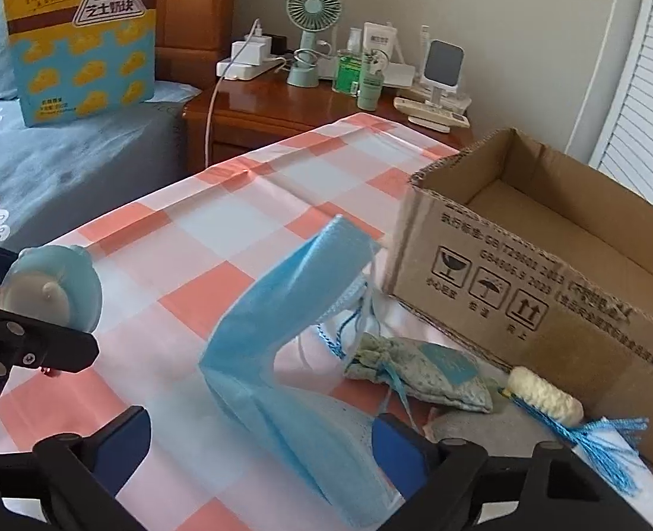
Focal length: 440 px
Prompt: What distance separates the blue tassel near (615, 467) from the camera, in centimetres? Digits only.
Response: 16.9

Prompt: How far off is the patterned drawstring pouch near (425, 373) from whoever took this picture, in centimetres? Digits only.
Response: 19.9

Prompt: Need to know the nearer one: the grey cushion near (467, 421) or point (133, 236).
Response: grey cushion near (467, 421)

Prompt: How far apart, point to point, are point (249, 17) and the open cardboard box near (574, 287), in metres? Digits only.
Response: 0.977

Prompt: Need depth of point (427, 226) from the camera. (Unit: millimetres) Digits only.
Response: 234

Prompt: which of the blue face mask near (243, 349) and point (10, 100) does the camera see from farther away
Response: point (10, 100)

